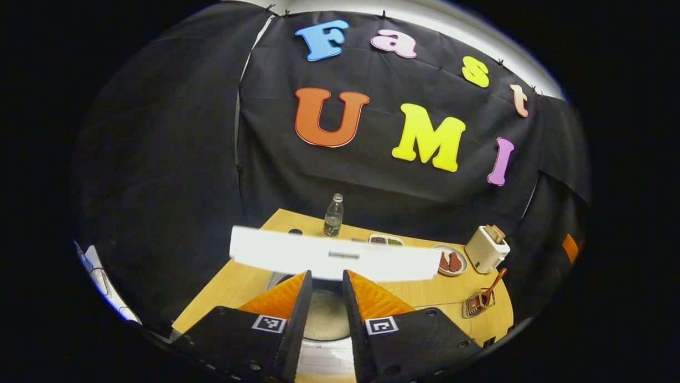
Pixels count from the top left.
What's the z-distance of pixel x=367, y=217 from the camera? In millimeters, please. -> 821 mm or so.
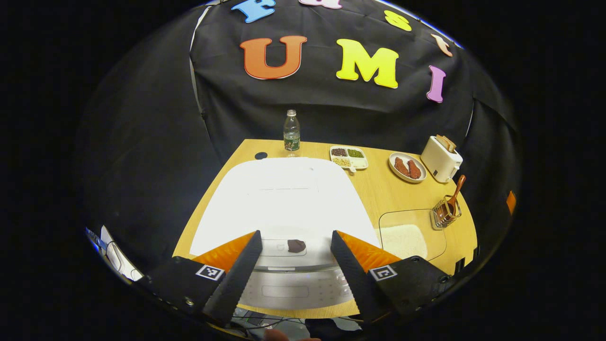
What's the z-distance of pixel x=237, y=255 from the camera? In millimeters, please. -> 102 mm or so.
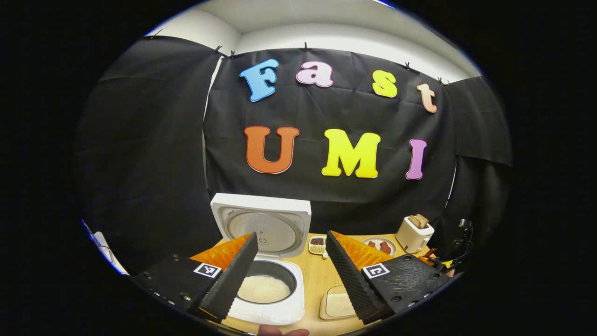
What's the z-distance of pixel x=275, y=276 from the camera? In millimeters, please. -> 367 mm or so.
